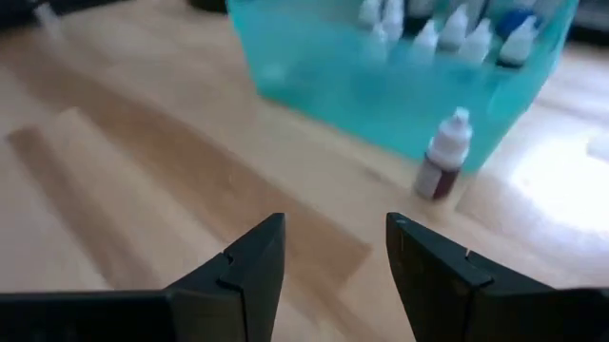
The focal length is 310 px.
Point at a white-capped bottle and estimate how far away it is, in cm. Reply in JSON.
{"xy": [447, 152], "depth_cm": 14.3}
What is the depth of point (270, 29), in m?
0.20
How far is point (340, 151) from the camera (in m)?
0.19
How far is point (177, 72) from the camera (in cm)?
27.3
